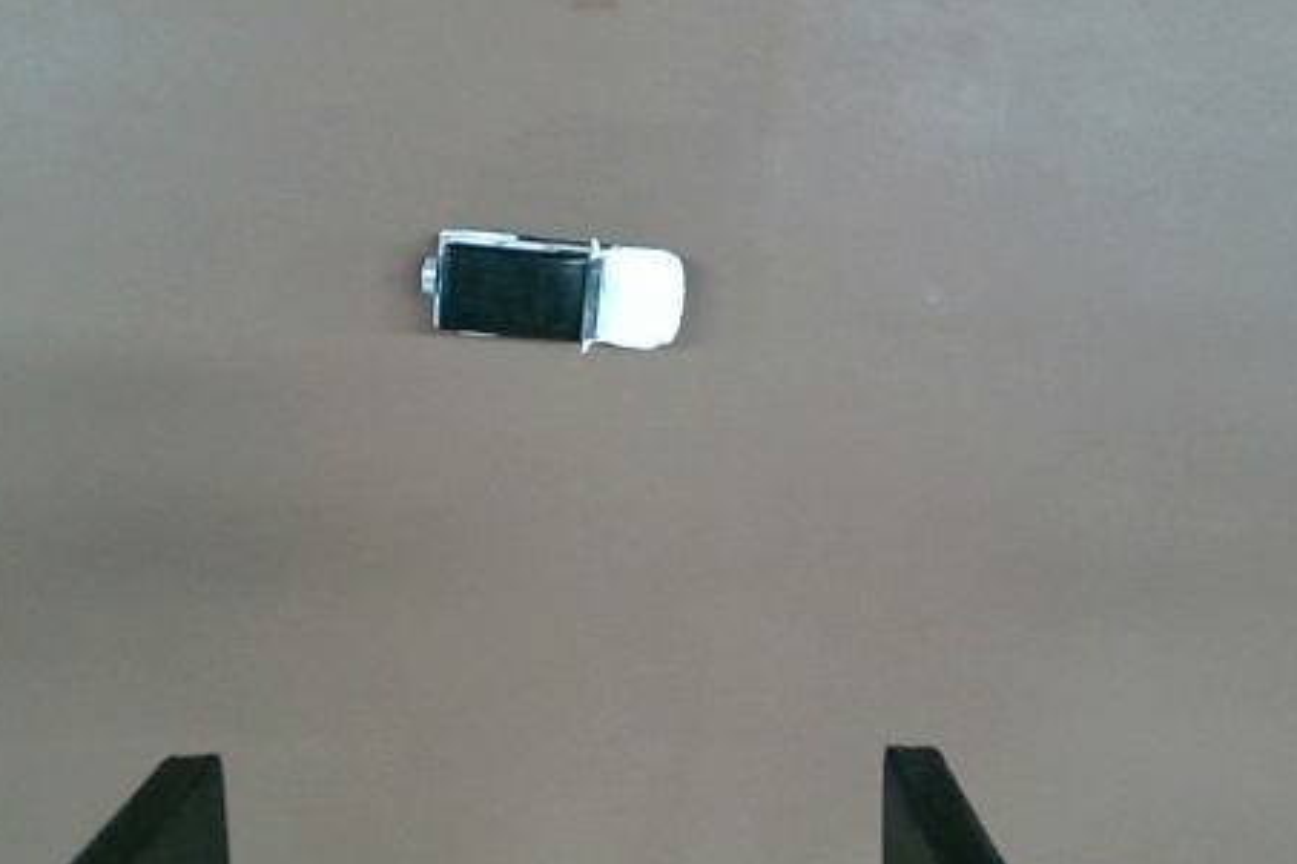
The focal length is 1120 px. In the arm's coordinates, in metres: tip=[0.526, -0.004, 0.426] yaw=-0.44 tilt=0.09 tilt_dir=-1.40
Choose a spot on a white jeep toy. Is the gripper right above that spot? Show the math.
White jeep toy: pixel (555, 294)
Where the gripper would land: (570, 337)
Error right in the picture ≈ -0.006 m
Error up in the picture ≈ 0.028 m
Picture right, in the arm's axes = (cos(yaw), sin(yaw)) = (cos(-0.44), sin(-0.44)) = (0.905, -0.426)
Picture up, in the arm's axes = (-sin(yaw), cos(yaw)) = (0.426, 0.905)
Move = error right × picture right + error up × picture up = -0.006 × (0.905, -0.426) + 0.028 × (0.426, 0.905) = (0.006, 0.028) m
Goal = tip + move = (0.526, -0.004) + (0.006, 0.028) = (0.532, 0.024) m
Length of the move = √(0.006² + 0.028²) = 0.029 m
Lined up (within 0.02 m)? 0.029 ≥ 0.02, so no
